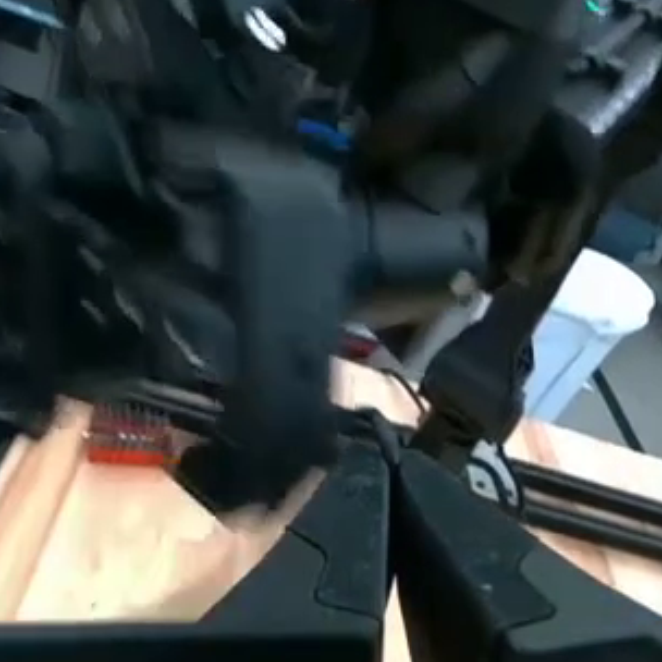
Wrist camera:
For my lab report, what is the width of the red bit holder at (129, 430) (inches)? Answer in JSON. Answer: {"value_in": 2.6}
